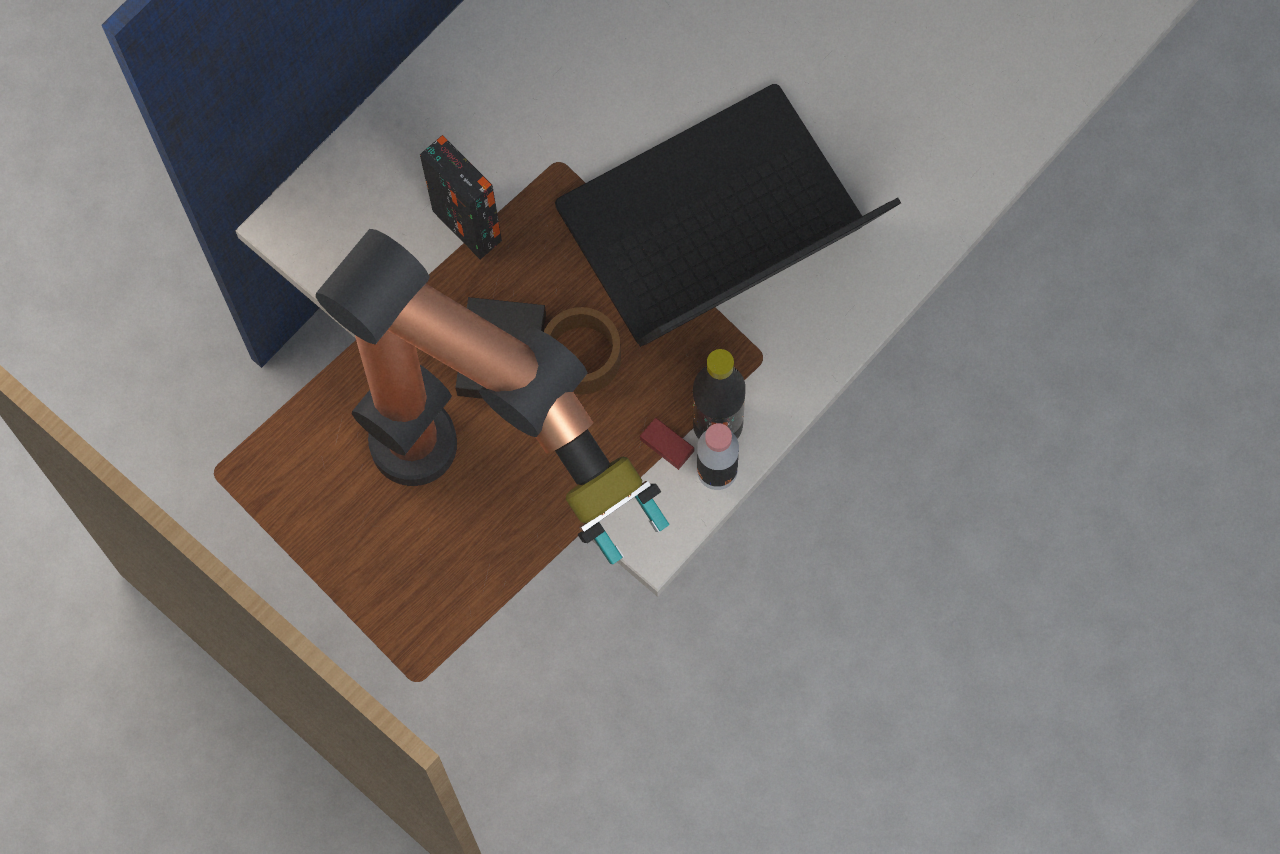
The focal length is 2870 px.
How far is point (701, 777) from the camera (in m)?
3.948
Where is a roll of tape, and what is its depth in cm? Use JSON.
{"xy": [599, 325], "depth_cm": 342.6}
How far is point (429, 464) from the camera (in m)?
3.368
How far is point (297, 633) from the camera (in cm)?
296.7
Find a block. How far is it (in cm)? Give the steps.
Position in the image: (667, 443)
Edges: (647, 428), (687, 459)
Size in pixels = √((687 − 647)² + (459 − 428)²) = 51 px
Physical size ≈ 6.1 cm
Distance = focal length × physical size ÷ size in pixels = 2870 × 6.1 ÷ 51 = 343.3 cm
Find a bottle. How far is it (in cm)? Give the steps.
Position in the image: (719, 395)
Edges: (693, 394), (744, 394)
Size in pixels = 744 − 693 = 51 px
Physical size ≈ 5.8 cm
Distance = focal length × physical size ÷ size in pixels = 2870 × 5.8 ÷ 51 = 326.4 cm
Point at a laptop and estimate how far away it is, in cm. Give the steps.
Position in the image: (710, 214)
Edges: (596, 274), (821, 152)
Size in pixels = √((821 − 596)² + (274 − 152)²) = 256 px
Physical size ≈ 31.5 cm
Distance = focal length × physical size ÷ size in pixels = 2870 × 31.5 ÷ 256 = 353.1 cm
